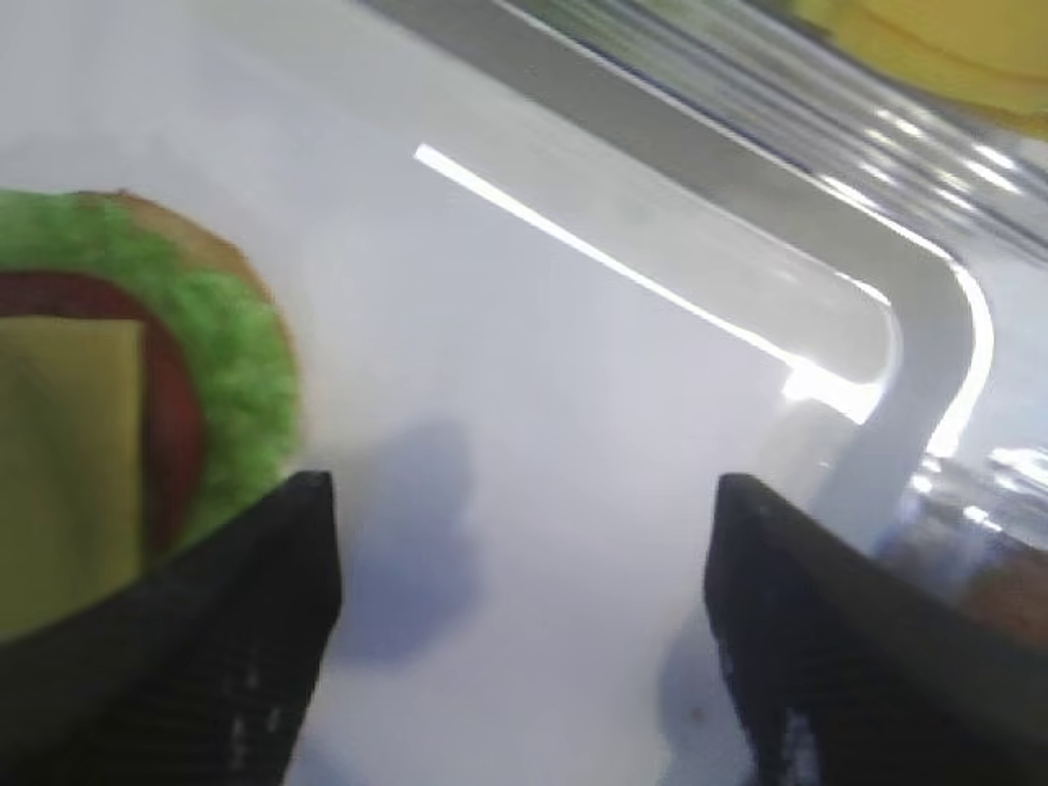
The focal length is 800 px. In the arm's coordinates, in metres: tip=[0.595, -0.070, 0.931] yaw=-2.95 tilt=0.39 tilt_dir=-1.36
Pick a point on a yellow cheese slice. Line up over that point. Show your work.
Yellow cheese slice: pixel (71, 372)
Spot straight below the gripper: (526, 465)
Offset right in the picture ≈ -0.096 m
Offset up in the picture ≈ 0.025 m
Picture right, in the arm's axes = (cos(yaw), sin(yaw)) = (cos(-2.95), sin(-2.95)) = (-0.982, -0.190)
Picture up, in the arm's axes = (-sin(yaw), cos(yaw)) = (0.190, -0.982)
Move = offset right × picture right + offset up × picture up = -0.096 × (-0.982, -0.190) + 0.025 × (0.190, -0.982) = (0.099, -0.006) m
New position = tip + move = (0.595, -0.070) + (0.099, -0.006) = (0.694, -0.076) m
Distance to move = √(0.099² + (-0.006)²) = 0.099 m
Lined up to begin with (within 0.02 m)? 0.099 ≥ 0.02, so no
